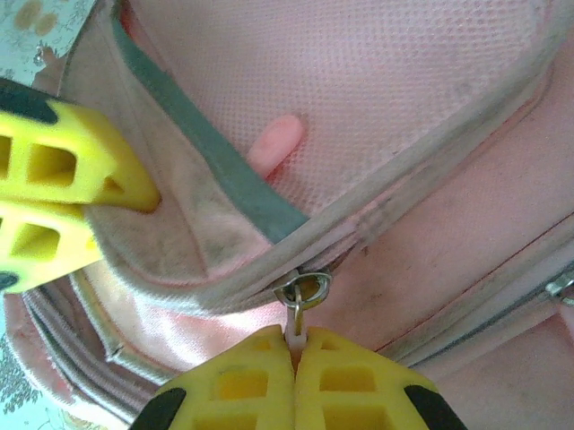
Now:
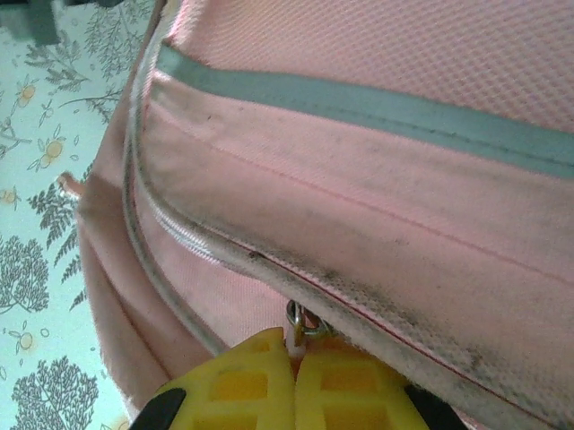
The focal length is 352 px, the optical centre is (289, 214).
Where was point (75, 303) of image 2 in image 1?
hidden
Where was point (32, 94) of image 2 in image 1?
hidden
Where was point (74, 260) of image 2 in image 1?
hidden
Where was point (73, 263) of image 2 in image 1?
hidden
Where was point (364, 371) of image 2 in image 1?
on the gripper
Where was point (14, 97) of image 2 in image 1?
hidden
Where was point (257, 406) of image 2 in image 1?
on the gripper
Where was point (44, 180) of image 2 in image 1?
hidden
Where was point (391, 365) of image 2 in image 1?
on the gripper
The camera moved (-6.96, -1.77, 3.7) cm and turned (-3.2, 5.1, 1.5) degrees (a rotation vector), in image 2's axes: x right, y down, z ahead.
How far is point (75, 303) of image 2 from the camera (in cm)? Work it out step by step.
Same point in image 1: hidden, so can't triangulate
Depth by eye ~ 20.2 cm
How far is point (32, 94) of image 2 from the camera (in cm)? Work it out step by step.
Same point in image 1: hidden, so can't triangulate
Depth by eye ~ 25.0 cm
